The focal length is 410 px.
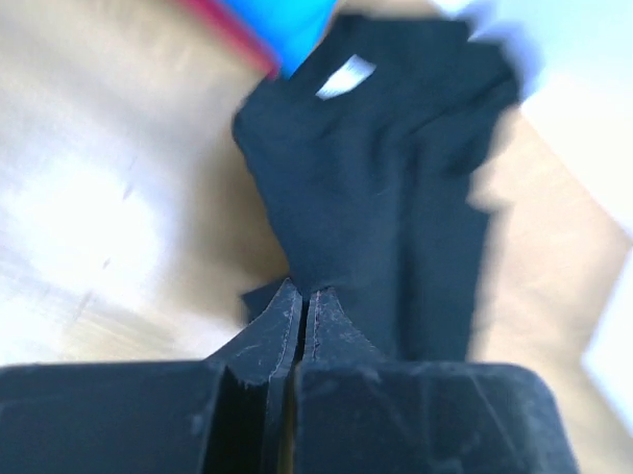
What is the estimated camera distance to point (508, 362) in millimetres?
539

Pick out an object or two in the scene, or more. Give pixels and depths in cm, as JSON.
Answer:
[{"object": "red t-shirt", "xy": [214, 19], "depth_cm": 37.5}]

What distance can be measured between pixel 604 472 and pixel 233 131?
0.74m

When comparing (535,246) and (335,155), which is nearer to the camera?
(335,155)

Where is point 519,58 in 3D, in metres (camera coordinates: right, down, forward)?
(0.286, -0.251, 0.567)

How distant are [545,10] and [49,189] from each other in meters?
0.58

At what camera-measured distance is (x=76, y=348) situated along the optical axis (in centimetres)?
31.8

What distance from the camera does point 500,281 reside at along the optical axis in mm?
545

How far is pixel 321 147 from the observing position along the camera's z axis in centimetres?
40.7

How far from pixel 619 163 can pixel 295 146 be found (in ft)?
1.80

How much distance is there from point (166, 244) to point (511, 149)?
1.608 feet

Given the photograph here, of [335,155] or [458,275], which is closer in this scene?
[335,155]

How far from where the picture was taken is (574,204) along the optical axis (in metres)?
0.65

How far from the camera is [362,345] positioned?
0.09 metres

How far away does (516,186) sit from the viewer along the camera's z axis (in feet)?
1.91

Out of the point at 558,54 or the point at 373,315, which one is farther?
the point at 558,54

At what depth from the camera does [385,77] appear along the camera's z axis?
0.46 metres

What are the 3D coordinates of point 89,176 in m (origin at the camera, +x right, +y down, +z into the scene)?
(-0.185, -0.049, 0.334)
